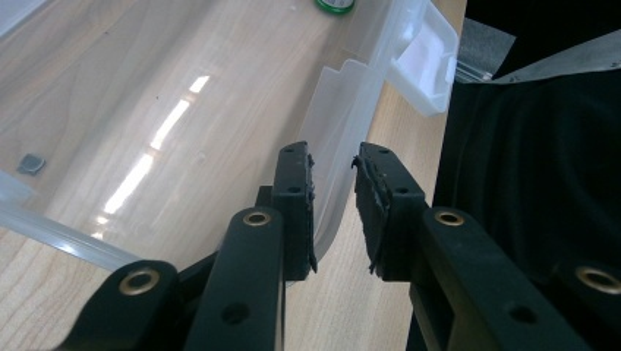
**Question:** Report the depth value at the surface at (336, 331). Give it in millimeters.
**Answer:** 177mm

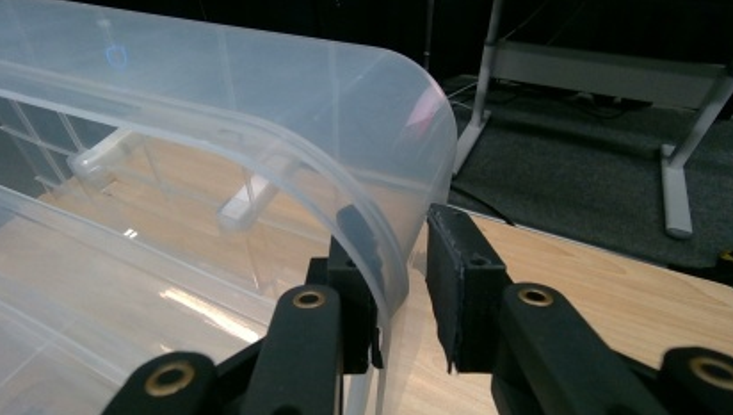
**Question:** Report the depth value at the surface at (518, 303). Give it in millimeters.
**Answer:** 68mm

